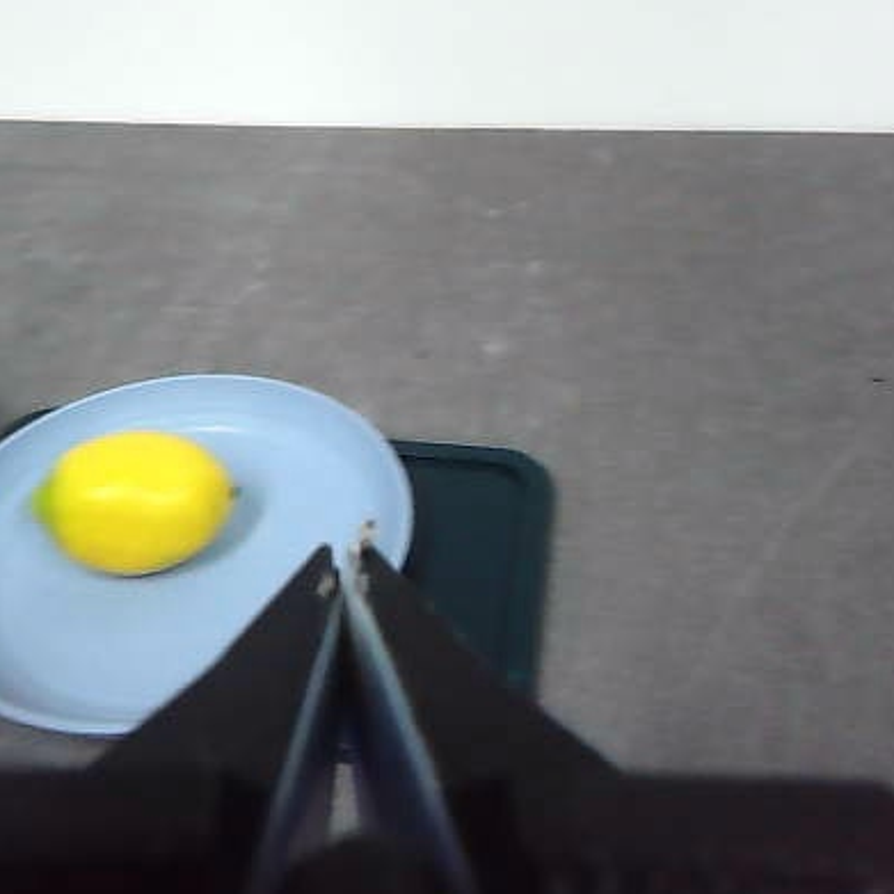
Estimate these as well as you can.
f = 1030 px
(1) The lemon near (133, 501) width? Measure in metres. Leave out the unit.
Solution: 0.066
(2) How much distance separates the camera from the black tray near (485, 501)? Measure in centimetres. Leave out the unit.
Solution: 45.7
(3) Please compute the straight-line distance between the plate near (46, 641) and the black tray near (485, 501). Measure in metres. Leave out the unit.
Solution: 0.192
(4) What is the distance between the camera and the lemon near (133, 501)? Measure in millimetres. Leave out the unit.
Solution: 396
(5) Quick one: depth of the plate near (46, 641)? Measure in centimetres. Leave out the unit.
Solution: 39.9
